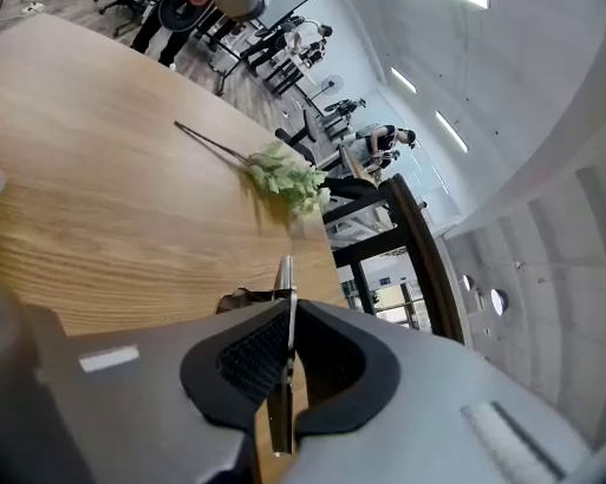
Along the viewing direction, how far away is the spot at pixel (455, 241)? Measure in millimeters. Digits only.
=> 5716
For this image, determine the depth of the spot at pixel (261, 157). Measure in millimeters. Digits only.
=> 313
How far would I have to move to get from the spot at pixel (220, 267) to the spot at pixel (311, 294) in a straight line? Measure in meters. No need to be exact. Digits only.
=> 0.21
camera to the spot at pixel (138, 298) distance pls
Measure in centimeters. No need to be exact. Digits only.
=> 14
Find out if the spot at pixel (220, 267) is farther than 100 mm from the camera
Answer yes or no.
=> Yes
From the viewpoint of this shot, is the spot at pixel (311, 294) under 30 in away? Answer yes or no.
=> Yes
